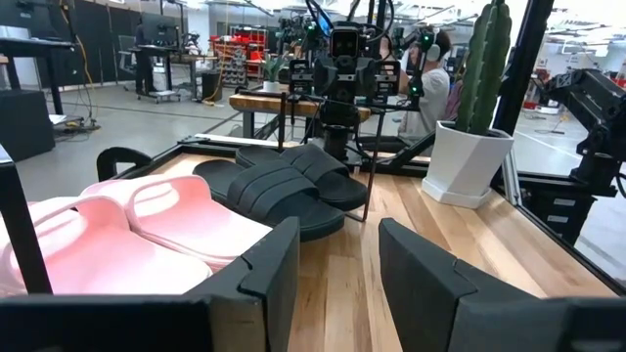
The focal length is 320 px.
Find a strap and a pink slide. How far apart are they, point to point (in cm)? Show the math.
Strap: at (270, 181), depth ≈ 38.1 cm
Pink slide: at (174, 215), depth ≈ 33.1 cm
Gap in the image plane ≈ 10.0 cm
Depth gap = 38.1 - 33.1 = 5.0 cm
Distance = √(gap in the image plane² + depth gap²) = √(10.0² + 5.0²) = 11.2 cm
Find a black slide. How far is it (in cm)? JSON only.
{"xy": [342, 190], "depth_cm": 44.7}
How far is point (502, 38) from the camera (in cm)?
54.1
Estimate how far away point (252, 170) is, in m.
0.40
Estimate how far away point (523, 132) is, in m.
5.30
